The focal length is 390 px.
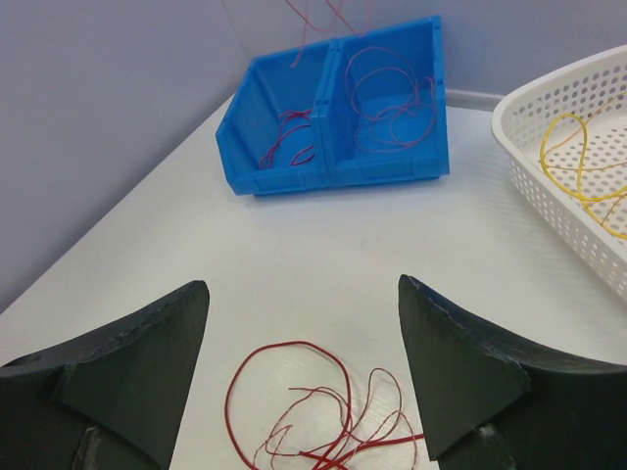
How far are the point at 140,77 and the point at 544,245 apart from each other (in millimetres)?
696

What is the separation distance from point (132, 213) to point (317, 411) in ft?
1.594

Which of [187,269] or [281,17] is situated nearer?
[187,269]

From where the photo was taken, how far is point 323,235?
0.508 m

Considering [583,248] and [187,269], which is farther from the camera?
[187,269]

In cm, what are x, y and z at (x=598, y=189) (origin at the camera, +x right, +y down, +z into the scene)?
(31.2, -5.3, 42.2)

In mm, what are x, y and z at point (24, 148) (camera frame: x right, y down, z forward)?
(-452, -138, 593)

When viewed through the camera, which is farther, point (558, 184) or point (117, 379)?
point (558, 184)

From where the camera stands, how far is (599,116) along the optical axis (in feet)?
1.547

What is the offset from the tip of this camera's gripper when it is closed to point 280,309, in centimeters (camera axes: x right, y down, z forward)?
(-3.6, 6.6, 30.7)

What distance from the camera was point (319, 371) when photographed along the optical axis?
395 mm

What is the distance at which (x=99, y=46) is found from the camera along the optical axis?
629 millimetres

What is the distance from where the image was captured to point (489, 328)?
0.304 ft

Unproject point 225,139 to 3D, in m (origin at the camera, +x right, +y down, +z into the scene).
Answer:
(-0.125, -0.137, 0.541)

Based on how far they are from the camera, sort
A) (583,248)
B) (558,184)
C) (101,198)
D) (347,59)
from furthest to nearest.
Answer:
(101,198)
(347,59)
(558,184)
(583,248)

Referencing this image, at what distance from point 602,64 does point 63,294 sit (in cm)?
78.9

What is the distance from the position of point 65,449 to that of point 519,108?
0.504 m

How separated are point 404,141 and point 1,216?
632 mm

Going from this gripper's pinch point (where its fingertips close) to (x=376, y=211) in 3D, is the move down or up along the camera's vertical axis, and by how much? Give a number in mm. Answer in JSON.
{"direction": "up", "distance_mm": 53}

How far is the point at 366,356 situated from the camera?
39.0 centimetres

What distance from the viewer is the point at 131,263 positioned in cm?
58.9

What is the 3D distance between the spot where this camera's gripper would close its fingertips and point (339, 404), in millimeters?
261

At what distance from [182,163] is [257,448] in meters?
0.531

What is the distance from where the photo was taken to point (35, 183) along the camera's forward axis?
2.035ft

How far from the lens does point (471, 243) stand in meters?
0.435

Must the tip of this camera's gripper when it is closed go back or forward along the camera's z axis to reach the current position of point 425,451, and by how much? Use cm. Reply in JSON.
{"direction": "forward", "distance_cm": 17.4}

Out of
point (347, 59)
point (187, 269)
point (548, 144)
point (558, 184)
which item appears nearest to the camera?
point (558, 184)
